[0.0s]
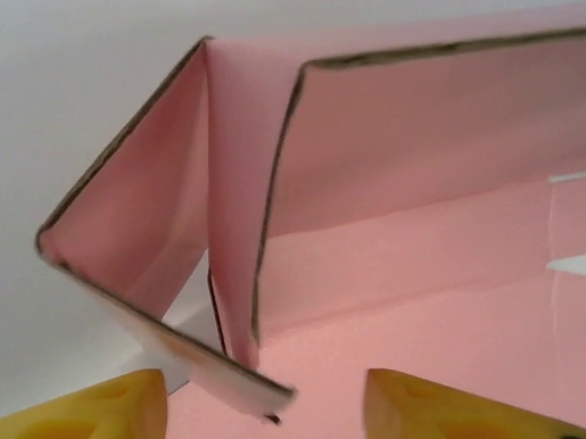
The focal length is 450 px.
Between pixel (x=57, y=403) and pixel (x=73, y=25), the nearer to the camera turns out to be pixel (x=57, y=403).
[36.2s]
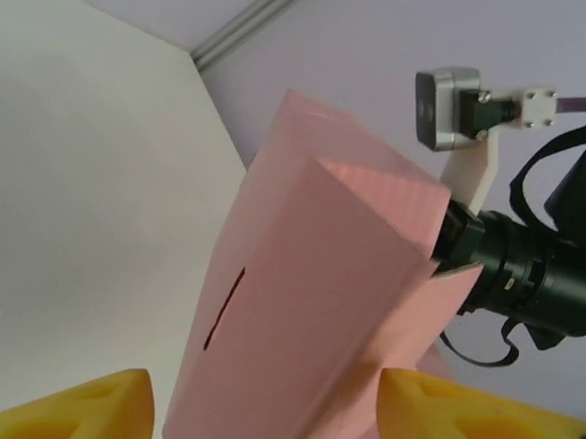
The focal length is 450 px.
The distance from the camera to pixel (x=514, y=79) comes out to 26.4 in.
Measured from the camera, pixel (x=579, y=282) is 9.7 in away.
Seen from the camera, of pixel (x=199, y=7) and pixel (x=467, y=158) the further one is pixel (x=199, y=7).
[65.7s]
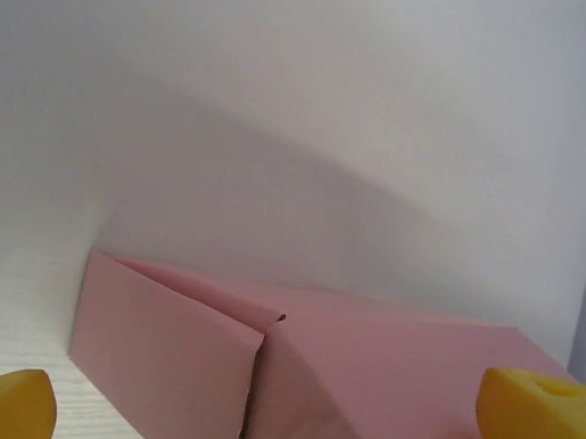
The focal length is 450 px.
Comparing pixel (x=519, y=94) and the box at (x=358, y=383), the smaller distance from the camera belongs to the box at (x=358, y=383).
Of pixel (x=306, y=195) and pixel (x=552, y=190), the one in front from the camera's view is pixel (x=306, y=195).
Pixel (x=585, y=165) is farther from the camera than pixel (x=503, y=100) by 7.0 in.
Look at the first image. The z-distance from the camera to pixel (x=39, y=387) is 6.9 in.
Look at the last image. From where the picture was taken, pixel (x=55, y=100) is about 5.8 in away.
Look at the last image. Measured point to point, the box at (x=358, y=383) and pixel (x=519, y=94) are 15.3 in apart.
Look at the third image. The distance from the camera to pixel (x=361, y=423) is 3.4 in.
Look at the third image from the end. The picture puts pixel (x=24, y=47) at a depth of 7.9 in.
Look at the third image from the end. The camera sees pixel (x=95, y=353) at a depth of 7.2 in.
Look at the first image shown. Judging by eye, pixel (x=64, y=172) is 7.7 in from the camera.
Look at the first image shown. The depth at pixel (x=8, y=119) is 7.6 in.
